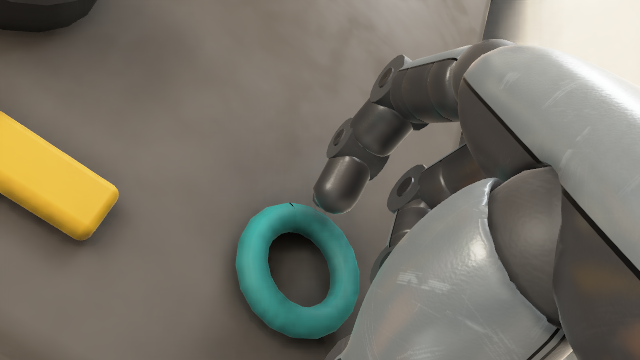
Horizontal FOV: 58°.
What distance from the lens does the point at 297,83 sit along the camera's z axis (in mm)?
233

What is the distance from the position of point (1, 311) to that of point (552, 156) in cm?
12.9

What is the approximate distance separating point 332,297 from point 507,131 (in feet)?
0.340

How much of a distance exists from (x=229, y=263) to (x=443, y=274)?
105 mm

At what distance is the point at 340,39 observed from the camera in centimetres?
26.2

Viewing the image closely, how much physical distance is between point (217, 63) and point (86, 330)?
10.7cm

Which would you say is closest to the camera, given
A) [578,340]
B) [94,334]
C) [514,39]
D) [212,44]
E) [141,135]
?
[578,340]

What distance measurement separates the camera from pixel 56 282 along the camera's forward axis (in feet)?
0.490

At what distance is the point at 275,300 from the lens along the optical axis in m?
0.173

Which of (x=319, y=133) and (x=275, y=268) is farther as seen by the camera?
(x=319, y=133)

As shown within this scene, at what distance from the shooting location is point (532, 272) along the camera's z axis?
8.1cm

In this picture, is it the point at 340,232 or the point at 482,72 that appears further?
the point at 340,232

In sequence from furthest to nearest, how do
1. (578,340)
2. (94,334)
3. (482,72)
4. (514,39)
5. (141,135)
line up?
(514,39)
(141,135)
(94,334)
(482,72)
(578,340)

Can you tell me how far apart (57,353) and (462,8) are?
11.33 inches

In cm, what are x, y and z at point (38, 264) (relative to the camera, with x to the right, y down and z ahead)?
(-7.2, 2.2, 14.9)

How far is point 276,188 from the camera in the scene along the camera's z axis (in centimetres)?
20.4

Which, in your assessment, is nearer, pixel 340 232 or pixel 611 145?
pixel 611 145

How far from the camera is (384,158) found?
0.187 metres

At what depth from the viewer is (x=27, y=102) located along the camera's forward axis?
166mm

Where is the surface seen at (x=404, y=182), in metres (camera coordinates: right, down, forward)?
(0.026, 0.001, 0.180)

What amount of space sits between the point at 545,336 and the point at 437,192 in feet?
0.277

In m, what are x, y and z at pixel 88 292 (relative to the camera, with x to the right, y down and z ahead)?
(-0.061, 0.030, 0.153)

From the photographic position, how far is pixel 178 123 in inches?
7.57
